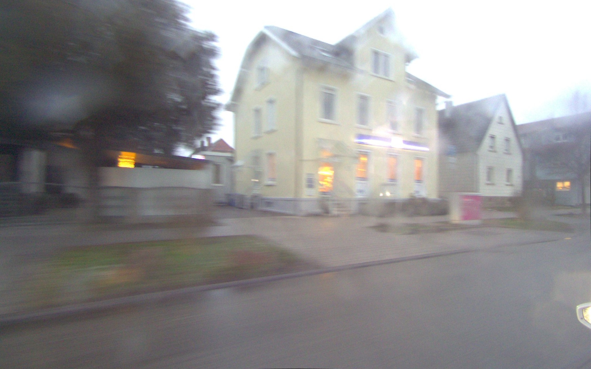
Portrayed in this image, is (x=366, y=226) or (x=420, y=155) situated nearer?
(x=366, y=226)

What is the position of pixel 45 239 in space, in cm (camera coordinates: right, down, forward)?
(-678, 135, 815)

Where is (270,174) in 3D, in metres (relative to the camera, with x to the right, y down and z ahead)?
(-1.88, -0.80, 21.05)

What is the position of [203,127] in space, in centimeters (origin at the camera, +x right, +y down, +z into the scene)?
(-341, -208, 1100)

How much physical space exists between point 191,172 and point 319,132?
305 inches

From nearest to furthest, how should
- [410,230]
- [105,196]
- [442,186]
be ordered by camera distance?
[410,230], [105,196], [442,186]

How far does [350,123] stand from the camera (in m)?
18.9

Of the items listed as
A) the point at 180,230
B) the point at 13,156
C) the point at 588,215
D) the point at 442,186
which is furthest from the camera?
the point at 442,186

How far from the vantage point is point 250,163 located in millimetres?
23154

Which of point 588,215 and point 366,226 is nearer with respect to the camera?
point 366,226

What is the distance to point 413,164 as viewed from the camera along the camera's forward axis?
22045 millimetres

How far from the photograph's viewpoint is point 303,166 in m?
17.1

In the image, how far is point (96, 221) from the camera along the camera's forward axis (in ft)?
38.9

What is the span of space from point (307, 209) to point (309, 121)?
4.87 meters

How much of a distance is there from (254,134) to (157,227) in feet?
41.6

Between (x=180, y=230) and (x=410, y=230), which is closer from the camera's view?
(x=180, y=230)

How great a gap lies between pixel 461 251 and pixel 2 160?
19839mm

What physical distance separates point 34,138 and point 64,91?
6.74m

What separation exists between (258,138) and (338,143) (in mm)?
6431

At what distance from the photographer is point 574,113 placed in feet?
69.1

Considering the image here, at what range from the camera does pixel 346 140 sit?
18693 millimetres

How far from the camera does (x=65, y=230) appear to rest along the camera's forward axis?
9.87m

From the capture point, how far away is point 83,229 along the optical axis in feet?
35.0
